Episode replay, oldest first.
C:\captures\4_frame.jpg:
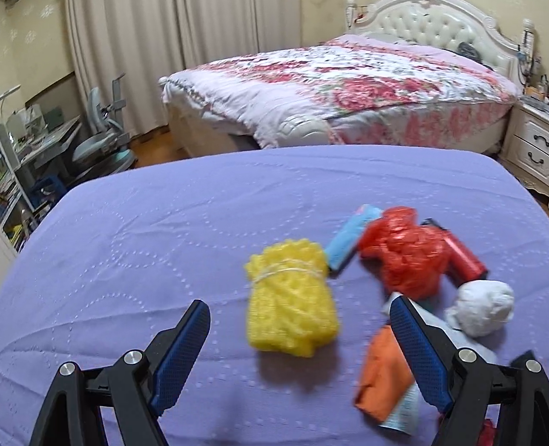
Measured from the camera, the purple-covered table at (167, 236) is 24 cm away.
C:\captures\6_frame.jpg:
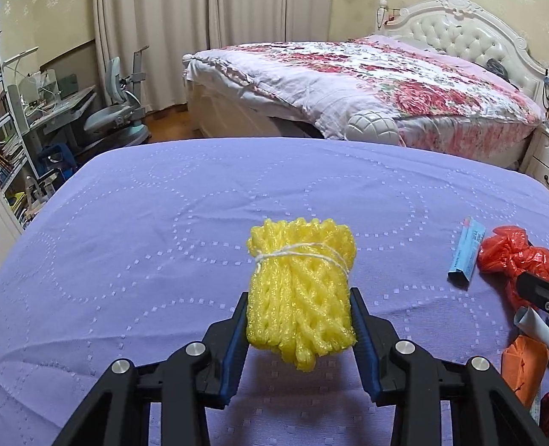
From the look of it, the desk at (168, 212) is 23 cm from the camera.
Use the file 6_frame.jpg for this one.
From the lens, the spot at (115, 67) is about 134 cm away.
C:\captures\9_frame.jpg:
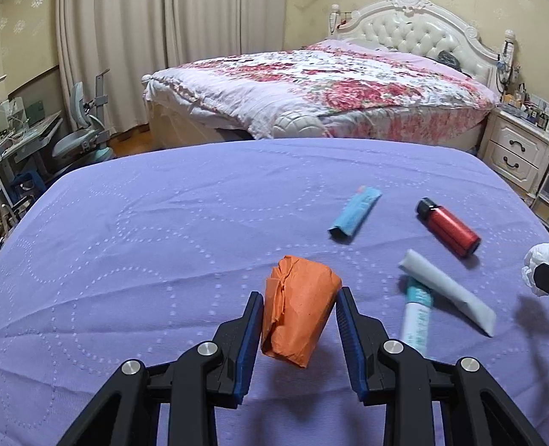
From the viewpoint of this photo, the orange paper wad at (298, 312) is 11 cm away.
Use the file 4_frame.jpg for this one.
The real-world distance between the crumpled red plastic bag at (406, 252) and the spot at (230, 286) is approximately 13 cm.
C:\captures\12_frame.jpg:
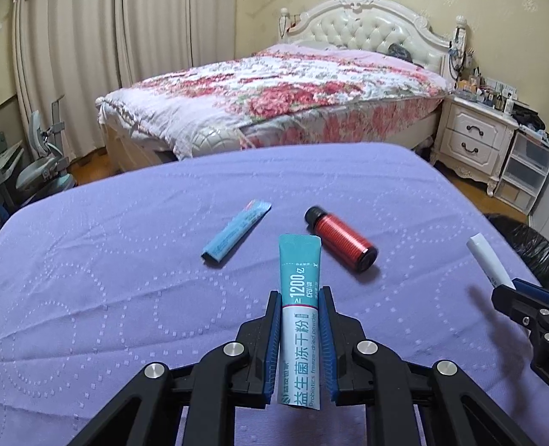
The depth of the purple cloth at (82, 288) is 19 cm.
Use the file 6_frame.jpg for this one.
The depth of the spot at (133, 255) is 19 cm.
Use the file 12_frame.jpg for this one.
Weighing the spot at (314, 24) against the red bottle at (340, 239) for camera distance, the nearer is the red bottle at (340, 239).
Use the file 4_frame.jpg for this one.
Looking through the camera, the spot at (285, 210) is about 25 cm away.
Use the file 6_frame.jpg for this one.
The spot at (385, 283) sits 16 cm from the camera.
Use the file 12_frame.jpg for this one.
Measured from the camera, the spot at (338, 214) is 24 cm away.
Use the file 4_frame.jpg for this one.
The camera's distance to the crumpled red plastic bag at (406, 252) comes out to 15 cm.
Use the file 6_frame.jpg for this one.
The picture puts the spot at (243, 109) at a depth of 78 cm.
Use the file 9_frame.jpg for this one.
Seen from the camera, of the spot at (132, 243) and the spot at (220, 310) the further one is the spot at (132, 243).
